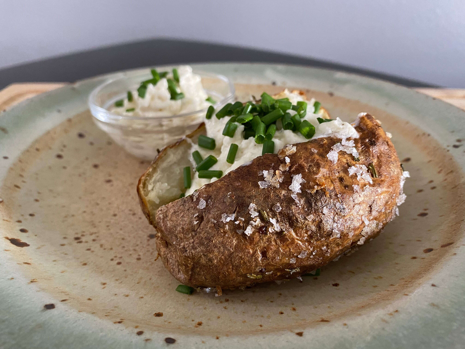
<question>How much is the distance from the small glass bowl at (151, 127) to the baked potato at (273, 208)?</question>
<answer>The real-world distance between the small glass bowl at (151, 127) and the baked potato at (273, 208) is approximately 0.106 m.</answer>
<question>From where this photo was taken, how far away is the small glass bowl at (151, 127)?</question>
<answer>Looking through the camera, the small glass bowl at (151, 127) is about 0.279 m away.</answer>
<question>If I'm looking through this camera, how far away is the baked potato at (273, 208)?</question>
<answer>The baked potato at (273, 208) appears at a camera distance of 0.198 m.</answer>
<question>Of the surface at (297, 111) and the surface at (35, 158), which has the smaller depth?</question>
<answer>Comparing the surface at (297, 111) with the surface at (35, 158), the nearer to the camera is the surface at (297, 111).</answer>
